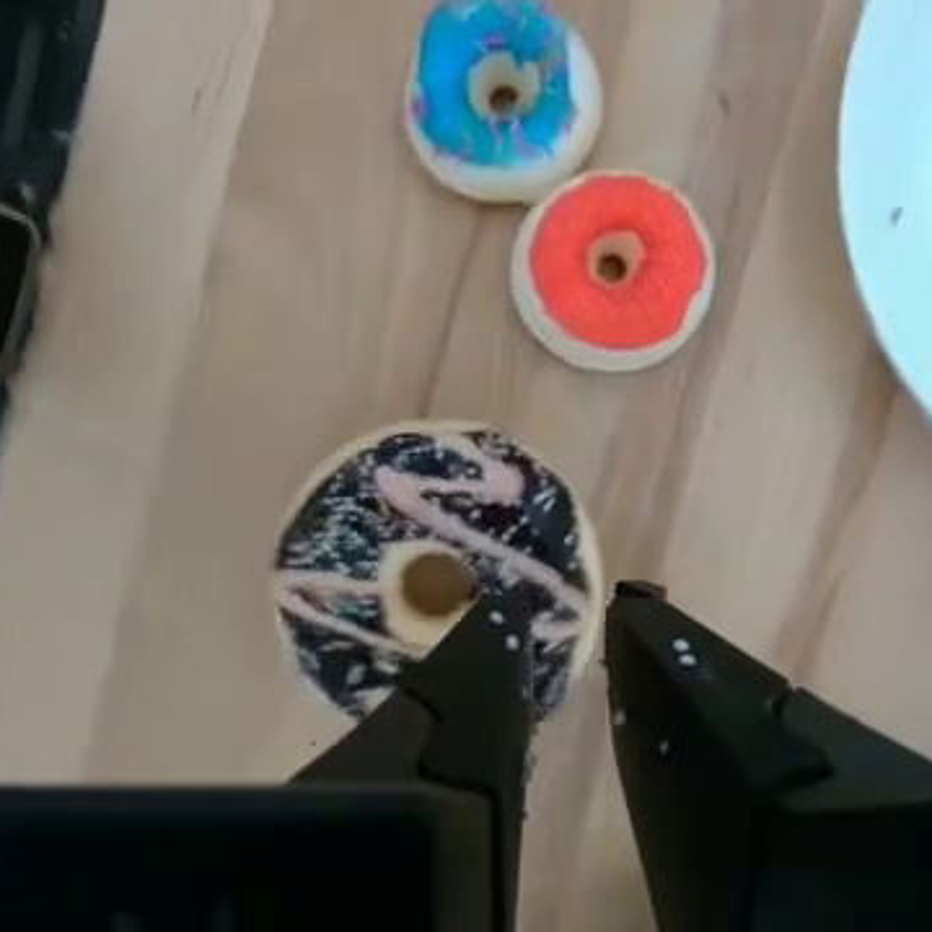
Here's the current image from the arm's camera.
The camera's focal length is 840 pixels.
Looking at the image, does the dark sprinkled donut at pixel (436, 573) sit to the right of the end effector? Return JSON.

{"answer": false}

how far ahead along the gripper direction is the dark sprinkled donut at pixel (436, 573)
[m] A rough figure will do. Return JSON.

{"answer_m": 0.08}

